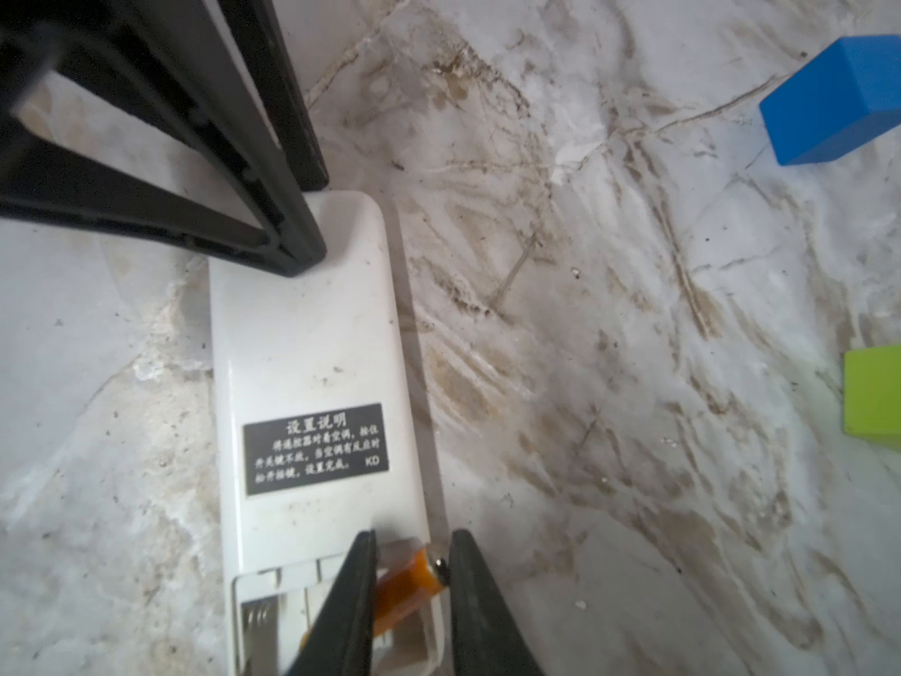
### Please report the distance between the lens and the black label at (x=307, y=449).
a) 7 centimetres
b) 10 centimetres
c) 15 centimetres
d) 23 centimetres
b) 10 centimetres

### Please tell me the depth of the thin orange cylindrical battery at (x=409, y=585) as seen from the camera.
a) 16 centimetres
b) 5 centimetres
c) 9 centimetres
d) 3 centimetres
c) 9 centimetres

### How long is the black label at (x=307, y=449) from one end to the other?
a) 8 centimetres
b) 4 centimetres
b) 4 centimetres

